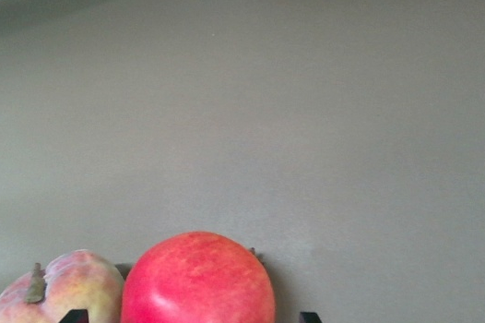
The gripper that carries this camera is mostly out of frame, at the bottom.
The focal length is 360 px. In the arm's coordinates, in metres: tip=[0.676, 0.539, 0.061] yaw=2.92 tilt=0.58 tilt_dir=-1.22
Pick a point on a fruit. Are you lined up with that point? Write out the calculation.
Fruit: at (198, 304)
Going straight down, the gripper lands at: (197, 319)
Gap right in the image ≈ 0.007 m
Gap up in the image ≈ 0.007 m
Image right, in the arm's axes = (cos(yaw), sin(yaw)) = (cos(2.92), sin(2.92)) = (-0.976, 0.220)
Image up, in the arm's axes = (-sin(yaw), cos(yaw)) = (-0.220, -0.976)
Move = gap right × image right + gap up × image up = 0.007 × (-0.976, 0.220) + 0.007 × (-0.220, -0.976) = (-0.008, -0.005) m
Target = tip + move = (0.676, 0.539) + (-0.008, -0.005) = (0.668, 0.534) m
Distance to move = √((-0.008)² + (-0.005)²) = 0.009 m
Lined up (within 0.02 m)? 0.009 < 0.02, so yes
